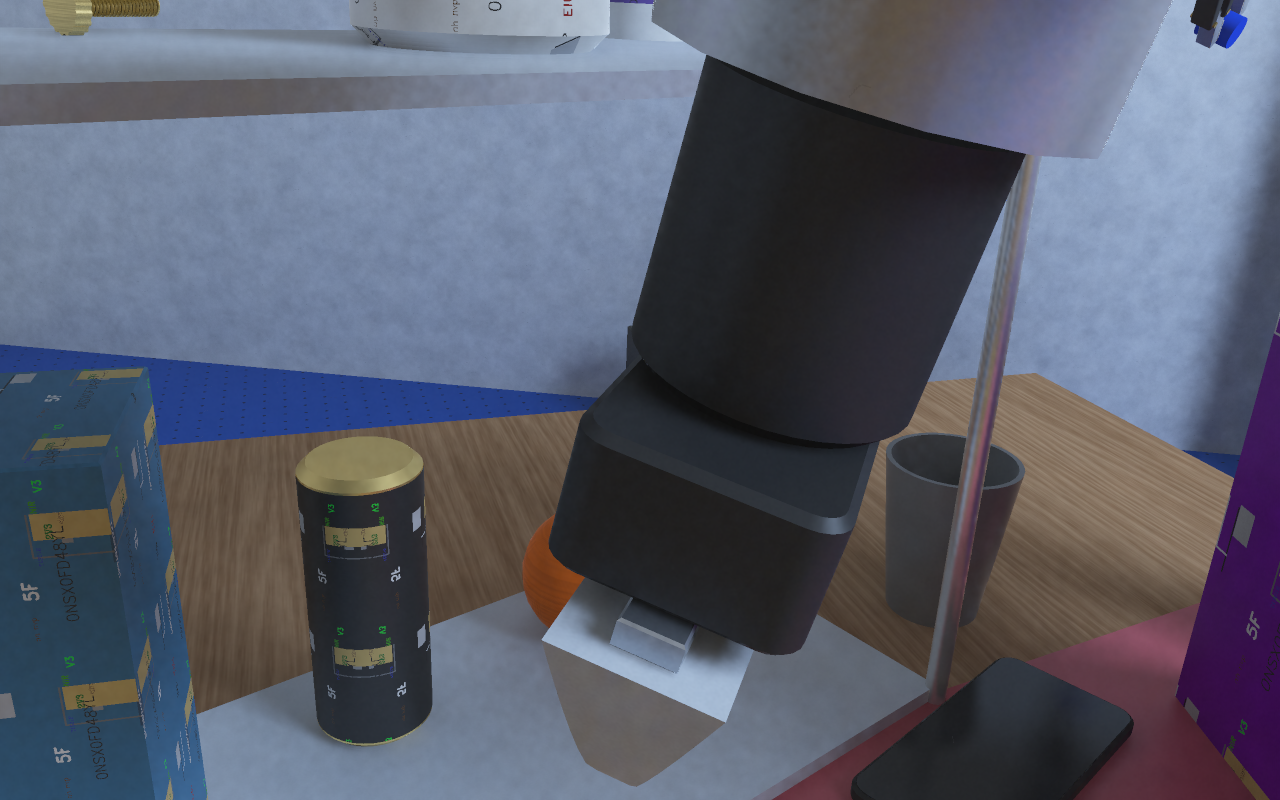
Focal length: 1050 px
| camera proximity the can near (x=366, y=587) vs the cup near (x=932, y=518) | The can |
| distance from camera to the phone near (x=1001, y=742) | 49.8 cm |
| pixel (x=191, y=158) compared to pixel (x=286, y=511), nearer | Pixel (x=286, y=511) |
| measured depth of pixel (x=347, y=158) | 282.4 cm |
